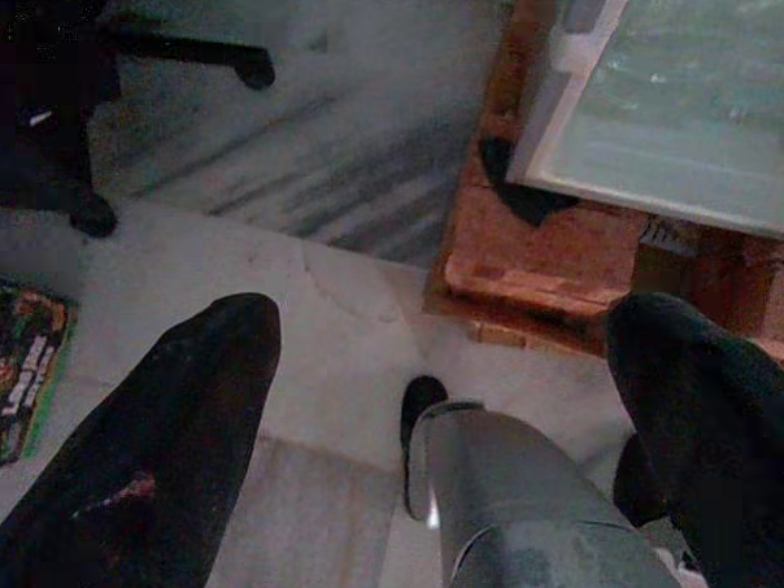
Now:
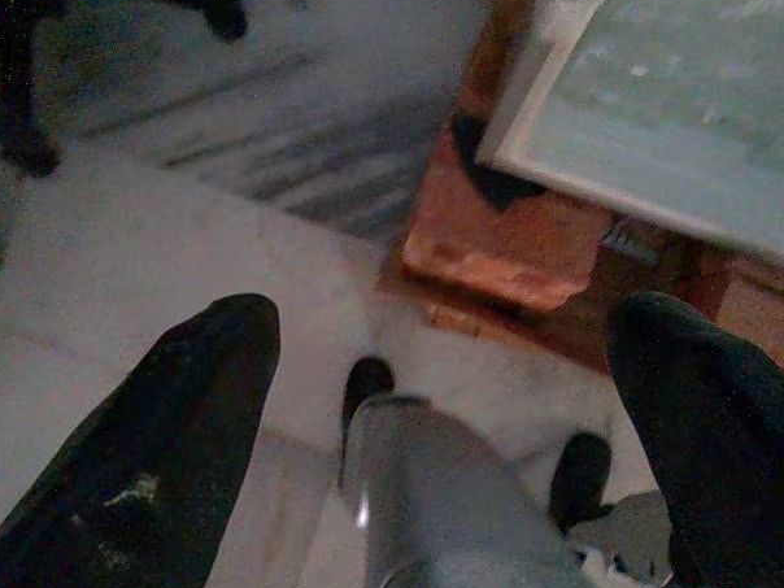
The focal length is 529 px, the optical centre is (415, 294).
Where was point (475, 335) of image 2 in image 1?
[522, 346]
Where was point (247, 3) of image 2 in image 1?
[272, 52]
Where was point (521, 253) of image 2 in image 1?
[560, 265]
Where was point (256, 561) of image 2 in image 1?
[332, 582]
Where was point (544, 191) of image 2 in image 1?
[577, 202]
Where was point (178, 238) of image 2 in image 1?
[230, 280]
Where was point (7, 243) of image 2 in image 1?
[80, 302]
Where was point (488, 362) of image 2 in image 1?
[538, 371]
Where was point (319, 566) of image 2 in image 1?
[393, 584]
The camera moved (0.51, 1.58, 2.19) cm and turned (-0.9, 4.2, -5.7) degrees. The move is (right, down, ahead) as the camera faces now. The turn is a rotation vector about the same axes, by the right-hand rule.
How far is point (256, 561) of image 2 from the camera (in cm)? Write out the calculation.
Same point in image 1: (332, 582)
Lens distortion: small
Without the rotation = (332, 582) rotated by (0.9, -4.2, 5.7) degrees = (264, 564)
Shift in x = 264 − 256 = 8 px, too small to triangulate
Depth ≈ 65.0 cm
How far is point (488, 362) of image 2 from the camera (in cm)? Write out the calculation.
Same point in image 1: (538, 371)
Lens distortion: small
Without the rotation = (538, 371) rotated by (0.9, -4.2, 5.7) degrees = (490, 371)
Shift in y = 371 − 362 = 9 px, too small to triangulate
Depth ≈ 70.7 cm
